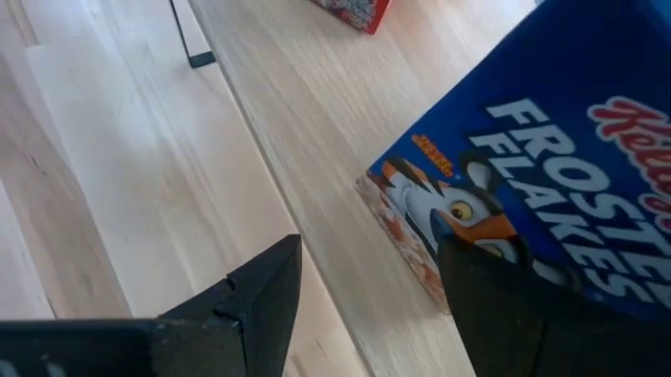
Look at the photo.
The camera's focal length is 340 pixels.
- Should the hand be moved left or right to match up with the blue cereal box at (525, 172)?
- Right
